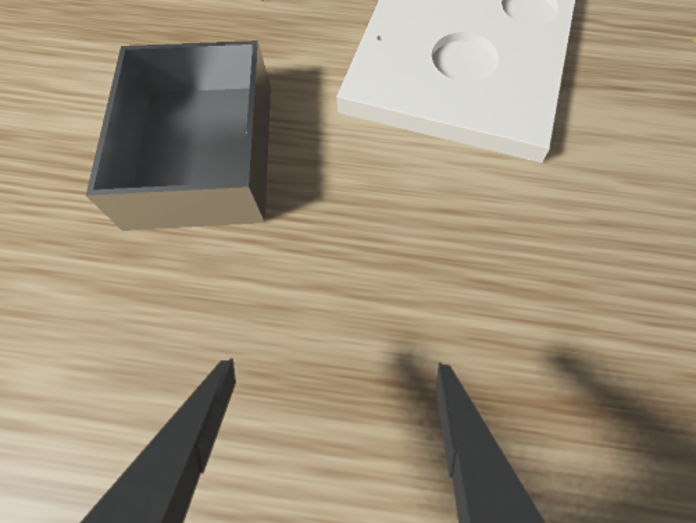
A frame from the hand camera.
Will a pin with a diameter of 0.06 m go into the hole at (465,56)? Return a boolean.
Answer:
False
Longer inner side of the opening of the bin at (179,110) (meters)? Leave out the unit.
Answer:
0.08
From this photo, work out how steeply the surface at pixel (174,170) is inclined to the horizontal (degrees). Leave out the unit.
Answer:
0
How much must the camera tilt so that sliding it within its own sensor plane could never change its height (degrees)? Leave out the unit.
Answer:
23
